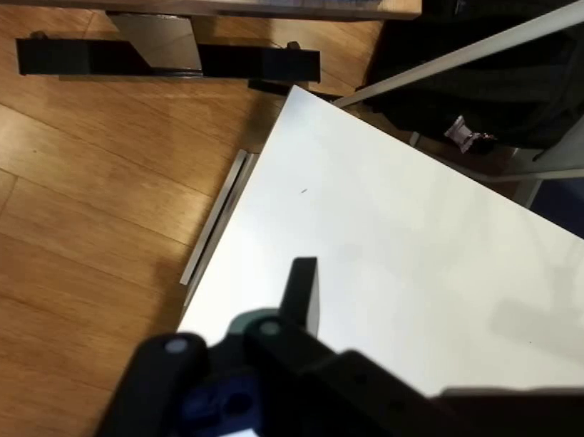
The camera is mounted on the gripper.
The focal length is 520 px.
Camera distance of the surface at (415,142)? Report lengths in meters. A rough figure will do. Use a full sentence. The z-distance from the camera to the surface at (415,142) is 1.34 meters.
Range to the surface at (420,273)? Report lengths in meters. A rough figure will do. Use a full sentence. The surface at (420,273) lies at roughly 0.66 meters from the camera.
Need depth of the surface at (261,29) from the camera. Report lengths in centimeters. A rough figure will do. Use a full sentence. From the viewpoint of this photo, the surface at (261,29) is 135 centimeters away.
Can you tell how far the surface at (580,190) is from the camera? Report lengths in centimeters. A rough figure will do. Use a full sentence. The camera sees the surface at (580,190) at a depth of 96 centimeters.
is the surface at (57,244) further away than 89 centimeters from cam yes
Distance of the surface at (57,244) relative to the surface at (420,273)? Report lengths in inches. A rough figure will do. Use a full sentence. The real-world distance between the surface at (420,273) and the surface at (57,244) is approximately 39 inches.
